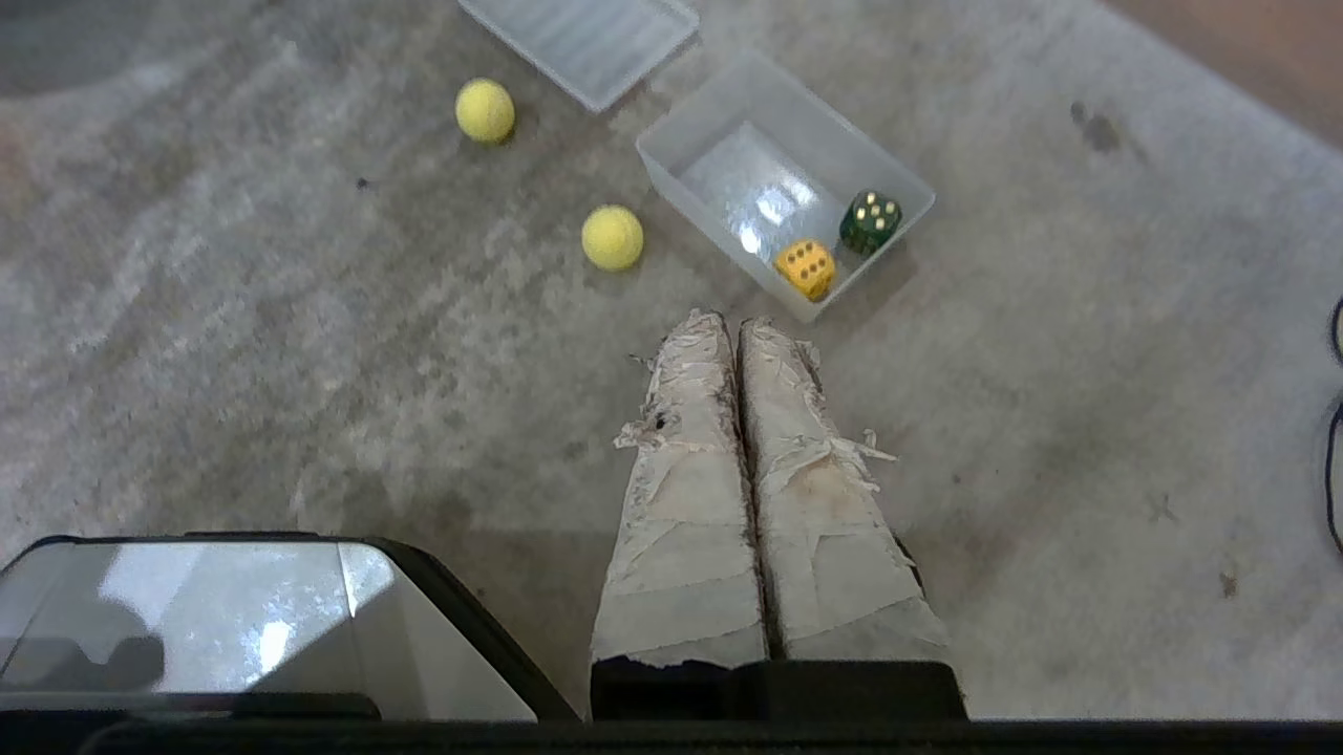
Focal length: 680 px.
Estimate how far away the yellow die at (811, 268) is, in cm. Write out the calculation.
Physical size: about 5.7 cm
Opposite edges: (789, 246), (829, 286)
Size in pixels = sqrt((829 - 789)^2 + (286 - 246)^2) = 57 px
Distance = focal length * physical size / size in pixels = 680 * 5.7 / 57 = 68.0 cm
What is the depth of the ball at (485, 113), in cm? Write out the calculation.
Physical size: about 6.8 cm
Opposite edges: (485, 79), (485, 142)
Size in pixels = 142 - 79 = 63 px
Distance = focal length * physical size / size in pixels = 680 * 6.8 / 63 = 73.4 cm
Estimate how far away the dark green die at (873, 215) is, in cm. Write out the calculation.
Physical size: about 6.1 cm
Opposite edges: (855, 250), (884, 196)
Size in pixels = sqrt((884 - 855)^2 + (250 - 196)^2) = 61 px
Distance = focal length * physical size / size in pixels = 680 * 6.1 / 61 = 68.0 cm
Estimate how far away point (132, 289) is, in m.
0.774
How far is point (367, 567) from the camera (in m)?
0.421
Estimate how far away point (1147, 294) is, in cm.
71.6
